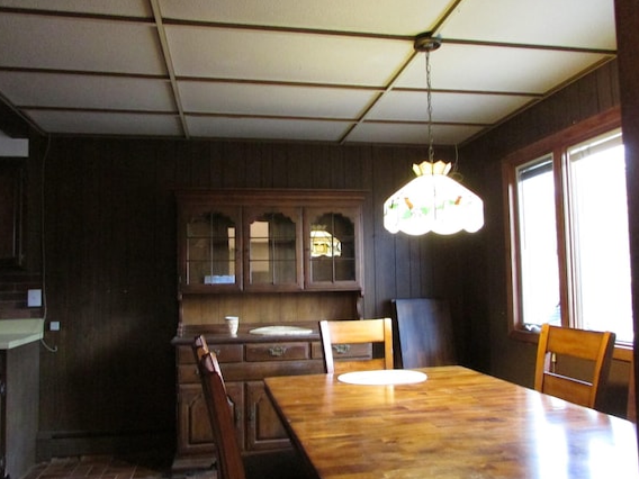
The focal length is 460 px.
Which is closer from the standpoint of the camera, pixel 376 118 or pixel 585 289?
pixel 585 289

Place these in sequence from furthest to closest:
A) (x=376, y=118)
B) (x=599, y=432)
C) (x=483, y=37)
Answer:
(x=376, y=118) → (x=483, y=37) → (x=599, y=432)

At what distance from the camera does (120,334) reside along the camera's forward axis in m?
3.47

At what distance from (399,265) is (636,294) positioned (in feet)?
11.5

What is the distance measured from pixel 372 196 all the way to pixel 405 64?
1.56 m

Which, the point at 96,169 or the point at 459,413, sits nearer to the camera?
the point at 459,413

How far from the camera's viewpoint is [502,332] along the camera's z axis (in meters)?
3.46

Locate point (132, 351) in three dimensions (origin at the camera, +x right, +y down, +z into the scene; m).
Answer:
(-1.43, 0.85, 3.47)

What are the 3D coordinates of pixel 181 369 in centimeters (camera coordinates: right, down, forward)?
(-92, 87, 306)

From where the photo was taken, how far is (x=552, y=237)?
302 cm

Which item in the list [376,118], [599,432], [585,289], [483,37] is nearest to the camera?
[599,432]

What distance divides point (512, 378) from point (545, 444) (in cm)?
224

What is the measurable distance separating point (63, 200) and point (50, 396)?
57.9 inches

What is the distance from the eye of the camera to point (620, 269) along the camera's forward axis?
2.50 meters

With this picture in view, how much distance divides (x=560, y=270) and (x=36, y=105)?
135 inches

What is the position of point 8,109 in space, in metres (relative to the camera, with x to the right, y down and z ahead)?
(-1.99, -0.83, 2.94)

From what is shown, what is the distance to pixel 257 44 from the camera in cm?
223

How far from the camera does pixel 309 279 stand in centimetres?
349

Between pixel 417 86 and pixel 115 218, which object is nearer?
pixel 417 86

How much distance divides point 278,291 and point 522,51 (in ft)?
7.15

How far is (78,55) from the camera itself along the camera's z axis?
2292 mm

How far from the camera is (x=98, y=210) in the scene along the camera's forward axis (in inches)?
139

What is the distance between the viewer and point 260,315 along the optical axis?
144 inches
